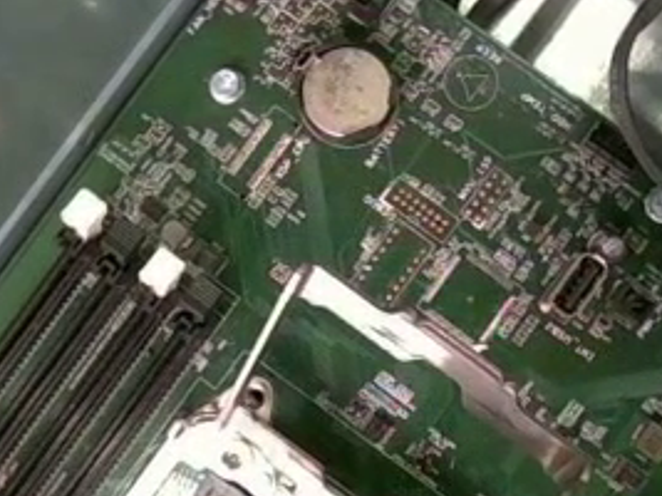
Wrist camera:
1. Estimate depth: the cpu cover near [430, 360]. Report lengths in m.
About 0.216m.
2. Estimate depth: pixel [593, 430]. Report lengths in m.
About 0.211m.
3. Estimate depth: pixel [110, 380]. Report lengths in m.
About 0.221m.
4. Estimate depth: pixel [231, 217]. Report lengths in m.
About 0.222m.
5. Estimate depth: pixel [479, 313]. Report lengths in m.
About 0.215m.
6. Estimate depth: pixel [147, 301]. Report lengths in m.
About 0.214m.
